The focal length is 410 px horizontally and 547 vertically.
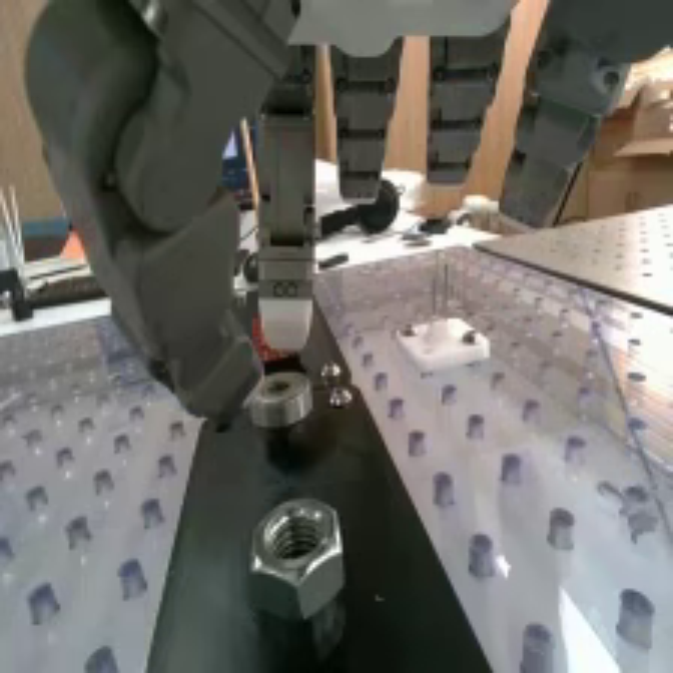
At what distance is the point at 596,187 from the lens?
9.356ft

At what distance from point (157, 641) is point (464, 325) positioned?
179 mm

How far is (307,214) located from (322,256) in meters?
0.72

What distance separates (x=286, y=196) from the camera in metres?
0.14

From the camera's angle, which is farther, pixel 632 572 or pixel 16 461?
pixel 16 461

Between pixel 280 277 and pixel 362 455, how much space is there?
0.178ft

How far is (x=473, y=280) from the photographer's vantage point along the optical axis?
0.33 meters

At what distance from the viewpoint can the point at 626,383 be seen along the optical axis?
0.559 feet

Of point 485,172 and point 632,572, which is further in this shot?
point 485,172

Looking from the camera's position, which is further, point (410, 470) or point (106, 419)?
point (106, 419)

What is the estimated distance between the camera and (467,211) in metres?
2.50

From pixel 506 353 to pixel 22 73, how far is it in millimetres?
2919

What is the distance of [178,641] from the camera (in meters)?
0.09

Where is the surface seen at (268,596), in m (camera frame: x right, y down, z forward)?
(-0.014, 0.039, 0.081)

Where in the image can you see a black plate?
[386, 593]

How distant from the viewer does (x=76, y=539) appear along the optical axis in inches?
5.32

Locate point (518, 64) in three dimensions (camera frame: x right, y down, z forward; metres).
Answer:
(1.132, -1.302, 2.608)

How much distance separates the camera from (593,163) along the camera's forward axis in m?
2.86
